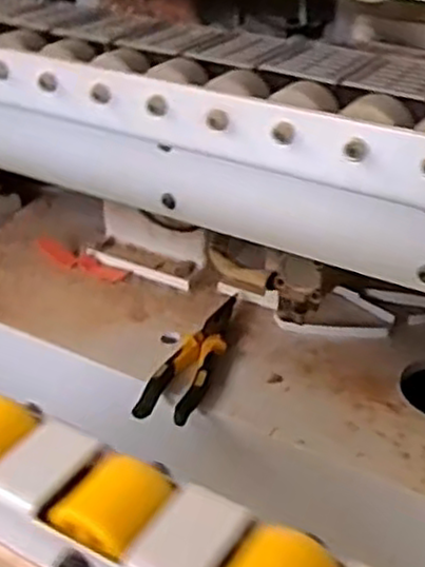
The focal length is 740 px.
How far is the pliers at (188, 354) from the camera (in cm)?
73.8
